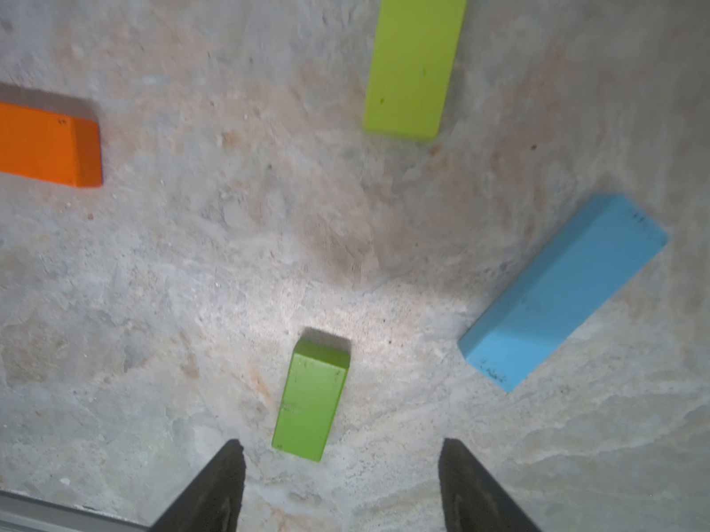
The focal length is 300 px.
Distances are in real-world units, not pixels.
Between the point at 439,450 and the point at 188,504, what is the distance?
0.15 meters

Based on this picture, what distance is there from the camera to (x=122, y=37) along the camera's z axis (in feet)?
0.45

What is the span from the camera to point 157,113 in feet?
0.47

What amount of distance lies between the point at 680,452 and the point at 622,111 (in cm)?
16.8

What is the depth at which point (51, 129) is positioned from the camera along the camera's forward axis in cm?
13.3

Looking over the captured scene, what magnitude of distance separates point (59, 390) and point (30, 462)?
7.7cm

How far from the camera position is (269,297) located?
0.523 ft

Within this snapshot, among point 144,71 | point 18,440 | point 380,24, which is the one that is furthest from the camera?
point 18,440

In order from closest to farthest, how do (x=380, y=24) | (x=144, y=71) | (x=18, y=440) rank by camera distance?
1. (x=380, y=24)
2. (x=144, y=71)
3. (x=18, y=440)

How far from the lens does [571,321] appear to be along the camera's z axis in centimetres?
13.6

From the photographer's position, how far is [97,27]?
0.14 m

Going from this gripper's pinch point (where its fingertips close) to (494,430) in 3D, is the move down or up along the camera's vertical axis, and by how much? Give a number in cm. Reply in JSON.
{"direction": "down", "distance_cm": 3.1}

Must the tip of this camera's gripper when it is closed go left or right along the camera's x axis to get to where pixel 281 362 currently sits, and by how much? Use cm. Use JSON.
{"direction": "left", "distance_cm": 3.9}

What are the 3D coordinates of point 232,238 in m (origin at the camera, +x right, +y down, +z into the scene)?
(-0.064, -0.013, 0.153)

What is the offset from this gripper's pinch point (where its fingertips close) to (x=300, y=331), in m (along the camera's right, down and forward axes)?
(-0.027, -0.021, 0.070)

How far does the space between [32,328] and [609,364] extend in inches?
13.07

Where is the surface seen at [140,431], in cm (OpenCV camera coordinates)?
(-14.5, 10.4, 18.9)

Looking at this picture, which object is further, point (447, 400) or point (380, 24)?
point (447, 400)

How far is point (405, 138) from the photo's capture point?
136mm

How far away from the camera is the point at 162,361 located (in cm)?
17.5

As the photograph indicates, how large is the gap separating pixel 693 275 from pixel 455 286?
0.344 ft

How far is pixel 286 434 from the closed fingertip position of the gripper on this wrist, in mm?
85

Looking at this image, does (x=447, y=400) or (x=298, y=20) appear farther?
(x=447, y=400)

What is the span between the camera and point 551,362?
156 millimetres

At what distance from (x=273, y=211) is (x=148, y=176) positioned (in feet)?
0.22

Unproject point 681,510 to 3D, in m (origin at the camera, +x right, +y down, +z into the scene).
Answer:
(0.185, 0.129, 0.170)

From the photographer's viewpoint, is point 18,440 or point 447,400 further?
point 18,440
